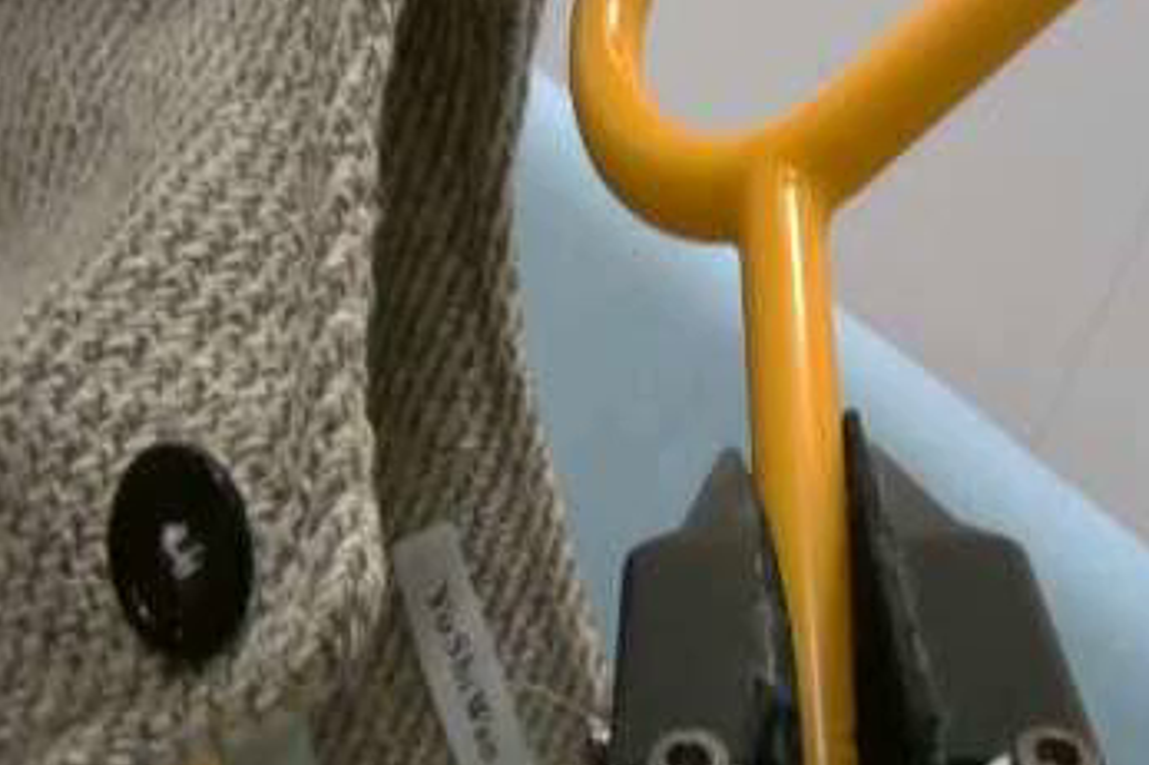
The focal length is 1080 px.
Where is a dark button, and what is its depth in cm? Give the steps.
Position in the image: (177, 518)
Opposite edges: (111, 559), (250, 545)
Apparent size = sqrt((250 - 111)^2 + (559 - 545)^2) = 140 px
Real size ≈ 1.7 cm
Depth = focal length * real size / apparent size = 1080 * 1.7 / 140 = 13.1 cm
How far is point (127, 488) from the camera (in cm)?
13.5
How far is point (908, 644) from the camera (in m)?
0.100
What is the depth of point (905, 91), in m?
0.130
